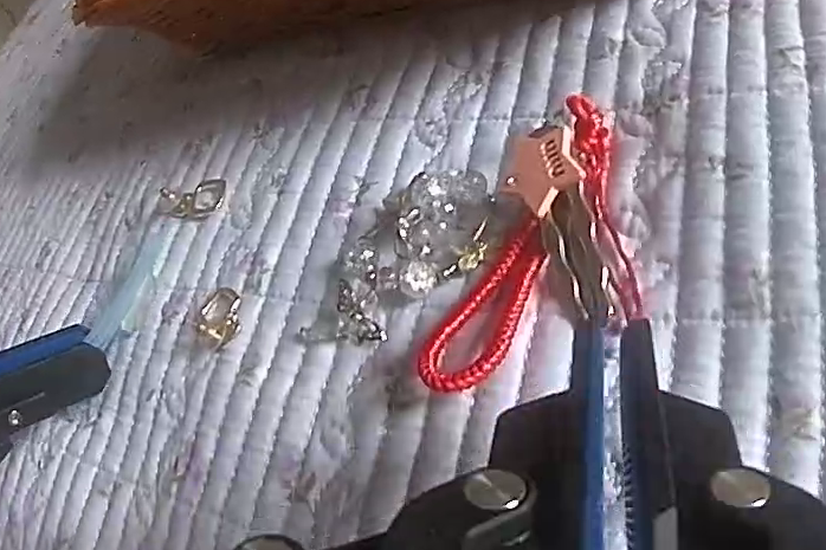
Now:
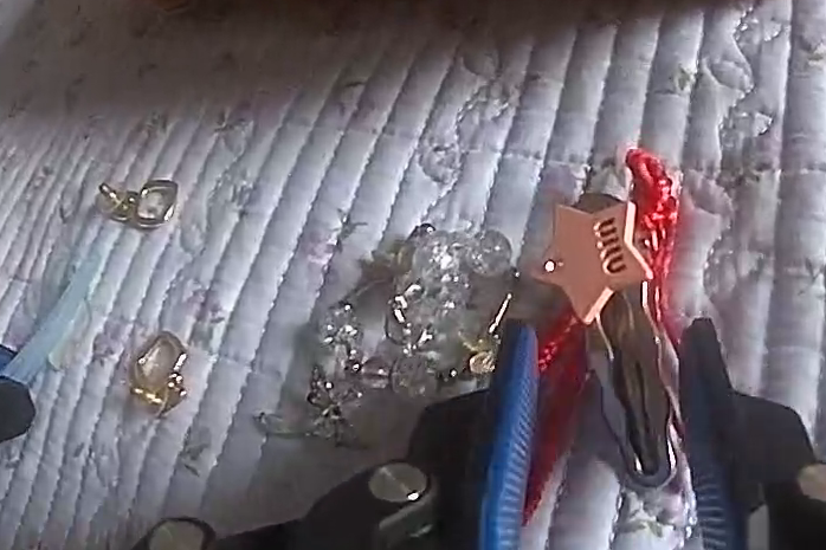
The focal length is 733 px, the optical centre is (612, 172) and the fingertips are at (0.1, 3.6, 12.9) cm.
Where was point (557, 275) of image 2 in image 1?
[517, 186]
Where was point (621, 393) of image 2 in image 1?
[571, 264]
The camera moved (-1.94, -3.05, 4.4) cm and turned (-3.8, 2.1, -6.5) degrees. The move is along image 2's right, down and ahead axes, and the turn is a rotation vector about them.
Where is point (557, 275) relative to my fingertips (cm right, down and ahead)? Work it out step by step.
Same point in image 1: (517, 186)
Lens distortion: small
With the camera's turn undone = (517, 186) rotated by (3.8, -2.1, 6.5) degrees = (491, 125)
Parallax in y = 125 - 275 = -150 px
Pixels from centre = 125 - 172 = -47 px
Depth = (focal length * move down - pixels from centre * move ahead) / parallax = (733 * (-3.05) - (-47) * 4.4) / (-150) = (-2235.65 - (-206.8)) / (-150) = -2028.85 / (-150) = 13.5 cm
Right of the camera = (x - centre x) * depth / focal length = (557 - 612) * 13.5 / 733 = -1.0 cm
Down from the camera = (y - centre y) * depth / focal length = (275 - 172) * 13.5 / 733 = 1.9 cm
From the fingertips = (right, down, depth) - fingertips = (-1.0, 1.9, 13.5) - (0.1, 3.6, 12.9) = (-1.1, -1.7, 0.6) cm
Between the fingers? maybe
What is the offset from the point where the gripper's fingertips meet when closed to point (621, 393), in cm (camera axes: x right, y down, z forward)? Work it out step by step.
Same point in image 1: (571, 264)
Lens distortion: small
With the camera's turn undone = (571, 264) rotated by (3.8, -2.1, 6.5) degrees = (537, 209)
Parallax in y = 209 - 393 = -184 px
Pixels from centre = 209 - 172 = 37 px
Depth = (focal length * move down - pixels from centre * move ahead) / parallax = (733 * (-3.05) - 37 * 4.4) / (-184) = (-2235.65 - 162.8) / (-184) = -2398.45 / (-184) = 13.0 cm
Right of the camera: about 0.2 cm
Down from the camera: about 4.1 cm
From the fingertips = (right, down, depth) - fingertips = (0.2, 4.1, 13.0) - (0.1, 3.6, 12.9) = (0.1, 0.5, 0.1) cm
Between the fingers? yes
